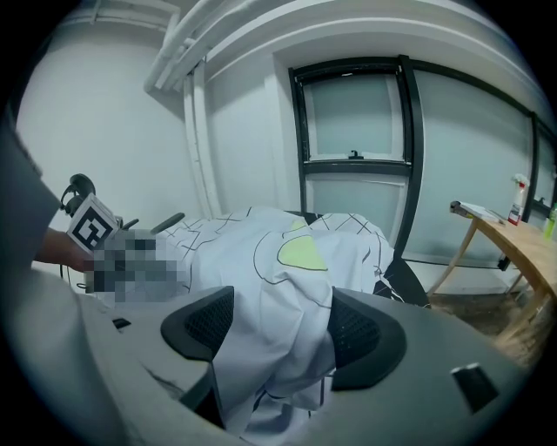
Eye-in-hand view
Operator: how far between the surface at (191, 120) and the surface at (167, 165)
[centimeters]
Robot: 48.4 centimeters
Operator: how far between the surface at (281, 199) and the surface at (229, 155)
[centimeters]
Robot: 61.2 centimeters
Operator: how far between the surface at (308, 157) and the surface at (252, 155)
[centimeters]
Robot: 45.6 centimeters
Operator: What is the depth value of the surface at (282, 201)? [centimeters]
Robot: 96.7 centimeters
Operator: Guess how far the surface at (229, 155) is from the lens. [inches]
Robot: 40.4 inches
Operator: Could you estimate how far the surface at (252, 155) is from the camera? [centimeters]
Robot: 92.5 centimeters
